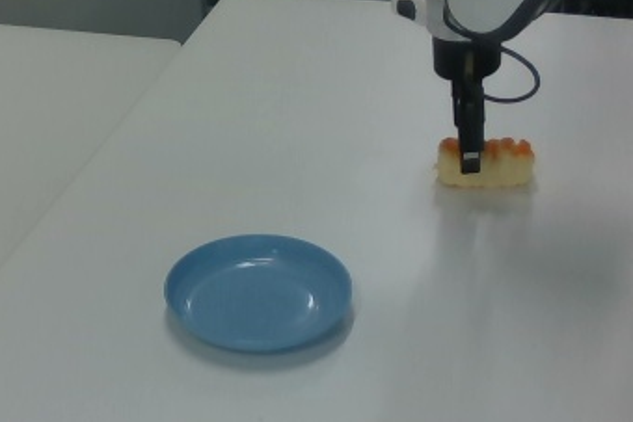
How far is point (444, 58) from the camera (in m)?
1.268
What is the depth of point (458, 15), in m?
1.105
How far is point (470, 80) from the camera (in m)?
1.269
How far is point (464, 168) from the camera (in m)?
1.332
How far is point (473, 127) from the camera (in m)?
1.270
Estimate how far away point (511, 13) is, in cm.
107.3
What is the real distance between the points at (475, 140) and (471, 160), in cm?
3.1
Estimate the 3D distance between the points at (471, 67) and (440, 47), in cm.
4.2
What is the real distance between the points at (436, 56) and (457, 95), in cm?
5.5
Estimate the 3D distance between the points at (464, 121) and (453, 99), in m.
0.048
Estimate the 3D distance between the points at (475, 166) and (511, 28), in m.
0.256
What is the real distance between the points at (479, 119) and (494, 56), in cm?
7.2
